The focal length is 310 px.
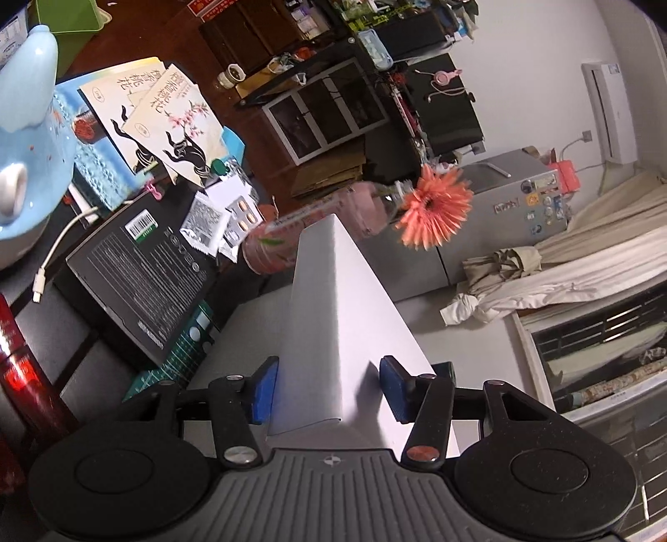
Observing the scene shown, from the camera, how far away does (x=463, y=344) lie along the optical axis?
1490 millimetres

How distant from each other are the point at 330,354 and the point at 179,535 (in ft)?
0.306

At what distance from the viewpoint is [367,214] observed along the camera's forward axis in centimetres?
31.8

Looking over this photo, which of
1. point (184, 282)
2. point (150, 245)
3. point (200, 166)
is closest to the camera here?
point (150, 245)

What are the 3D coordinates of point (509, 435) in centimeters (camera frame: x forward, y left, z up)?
(6.2, -4.4, -3.6)

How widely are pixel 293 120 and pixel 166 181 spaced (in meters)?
1.663

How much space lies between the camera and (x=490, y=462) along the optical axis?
5.4cm

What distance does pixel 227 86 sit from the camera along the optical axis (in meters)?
1.303

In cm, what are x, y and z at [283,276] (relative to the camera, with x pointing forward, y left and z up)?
(44.4, 7.1, 2.2)

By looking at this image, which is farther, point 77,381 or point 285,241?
point 285,241

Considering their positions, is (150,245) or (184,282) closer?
(150,245)

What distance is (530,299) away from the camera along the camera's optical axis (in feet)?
4.351

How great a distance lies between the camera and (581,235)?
4.213 ft

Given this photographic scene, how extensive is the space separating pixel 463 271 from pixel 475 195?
0.460 m

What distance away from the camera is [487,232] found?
59.24 inches

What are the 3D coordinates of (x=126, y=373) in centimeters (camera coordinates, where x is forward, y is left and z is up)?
(19.5, 16.0, -6.3)

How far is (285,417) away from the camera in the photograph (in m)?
0.107

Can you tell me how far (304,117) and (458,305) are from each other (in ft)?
4.553

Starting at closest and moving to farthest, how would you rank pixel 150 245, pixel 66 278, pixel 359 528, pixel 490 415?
1. pixel 359 528
2. pixel 490 415
3. pixel 66 278
4. pixel 150 245

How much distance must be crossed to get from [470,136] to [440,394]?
6.626 feet

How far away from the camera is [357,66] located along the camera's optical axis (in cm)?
142.0

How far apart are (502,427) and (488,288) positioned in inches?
62.70

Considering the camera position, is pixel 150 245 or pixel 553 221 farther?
pixel 553 221
